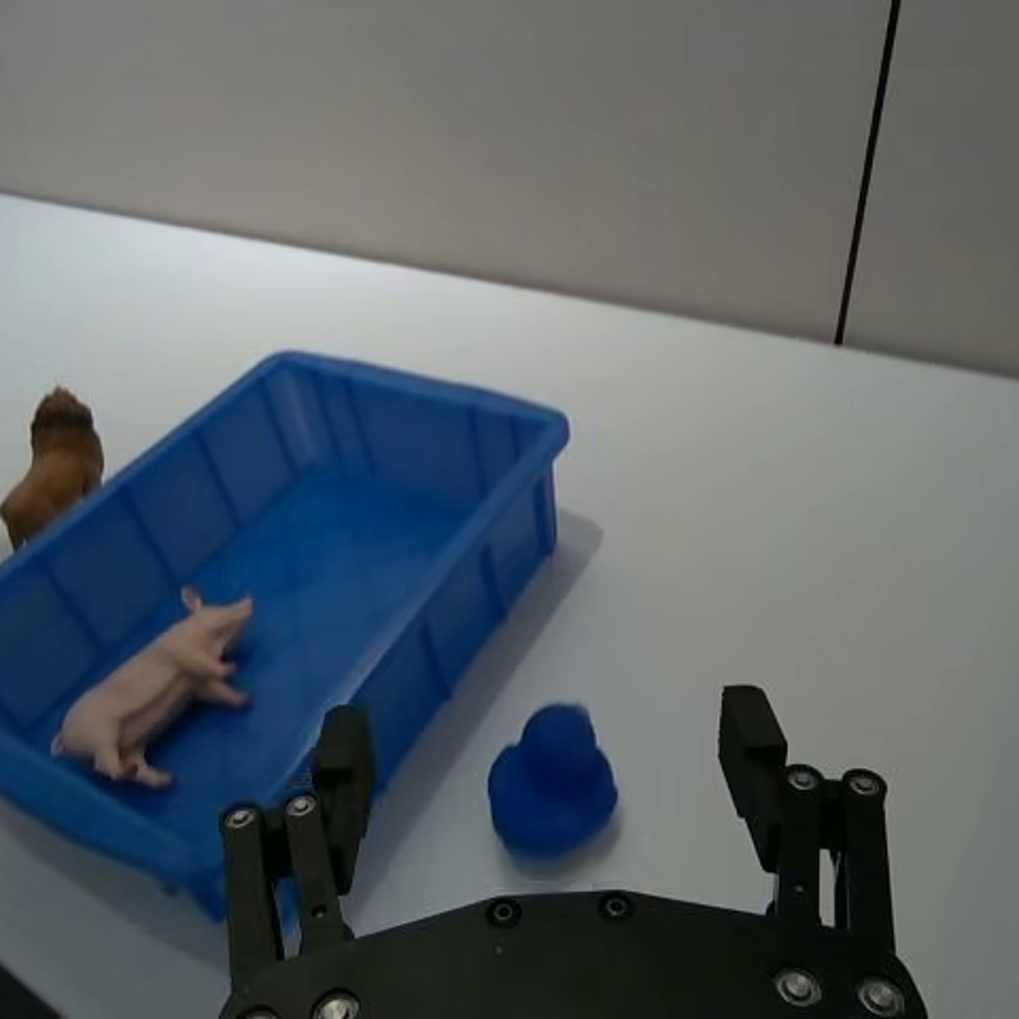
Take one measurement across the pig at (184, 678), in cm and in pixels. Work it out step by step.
Actual span ≈ 9.1 cm
Endpoints: (98, 770), (251, 608)
Span in the image = √((251 − 98)² + (770 − 608)²) = 223 px
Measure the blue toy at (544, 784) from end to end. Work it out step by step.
Actual span ≈ 4.5 cm
Endpoints: (491, 808), (606, 758)
Span in the image = √((606 − 491)² + (808 − 758)²) = 125 px
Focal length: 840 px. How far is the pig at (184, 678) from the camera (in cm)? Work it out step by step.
Distance from the camera = focal length × actual span ÷ span in the image = 840 × 9.1 ÷ 223 = 34.3 cm
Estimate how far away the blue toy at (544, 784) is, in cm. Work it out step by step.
Distance from the camera = focal length × actual span ÷ span in the image = 840 × 4.5 ÷ 125 = 30.2 cm
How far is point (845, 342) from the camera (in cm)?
54.4
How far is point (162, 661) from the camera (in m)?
0.346
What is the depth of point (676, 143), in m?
0.519
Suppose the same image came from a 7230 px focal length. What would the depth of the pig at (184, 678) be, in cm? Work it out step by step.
Distance from the camera = focal length × actual span ÷ span in the image = 7230 × 9.1 ÷ 223 = 295.0 cm
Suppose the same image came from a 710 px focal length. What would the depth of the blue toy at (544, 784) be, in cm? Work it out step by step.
Distance from the camera = focal length × actual span ÷ span in the image = 710 × 4.5 ÷ 125 = 25.6 cm
